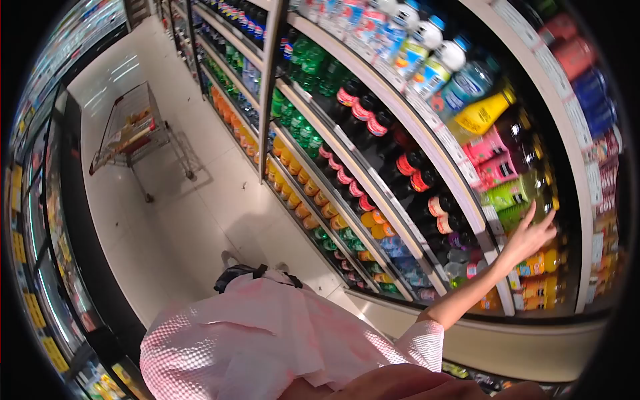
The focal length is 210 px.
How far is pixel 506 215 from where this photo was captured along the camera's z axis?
0.34 meters

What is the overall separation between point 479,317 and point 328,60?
1.12 meters

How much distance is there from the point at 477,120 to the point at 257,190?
1.75 metres

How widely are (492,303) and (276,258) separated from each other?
158.9 centimetres

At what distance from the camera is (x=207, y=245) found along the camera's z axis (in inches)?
59.13

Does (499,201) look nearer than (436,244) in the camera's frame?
Yes

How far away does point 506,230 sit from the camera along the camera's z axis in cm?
34.3

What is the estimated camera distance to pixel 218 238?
1.59 metres

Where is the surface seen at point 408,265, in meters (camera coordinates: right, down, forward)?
(0.413, 0.302, 0.860)

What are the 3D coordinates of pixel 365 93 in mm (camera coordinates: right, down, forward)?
(133, -311, 526)

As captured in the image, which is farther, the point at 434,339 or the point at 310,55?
the point at 310,55

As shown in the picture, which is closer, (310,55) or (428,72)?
(428,72)

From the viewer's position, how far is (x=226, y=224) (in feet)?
5.39

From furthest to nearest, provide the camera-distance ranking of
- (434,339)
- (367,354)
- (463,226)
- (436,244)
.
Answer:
(436,244), (463,226), (434,339), (367,354)

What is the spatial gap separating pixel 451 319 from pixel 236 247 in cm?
164.7

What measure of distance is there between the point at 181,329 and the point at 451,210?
0.68 metres

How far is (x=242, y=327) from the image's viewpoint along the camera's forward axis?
0.727 feet

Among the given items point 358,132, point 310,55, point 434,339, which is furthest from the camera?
point 358,132

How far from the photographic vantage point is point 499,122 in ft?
0.93

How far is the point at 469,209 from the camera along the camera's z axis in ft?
1.29

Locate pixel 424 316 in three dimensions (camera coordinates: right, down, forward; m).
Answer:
(0.270, 0.300, 0.417)

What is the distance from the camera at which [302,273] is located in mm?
1705

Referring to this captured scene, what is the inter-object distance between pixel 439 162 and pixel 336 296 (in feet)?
5.91
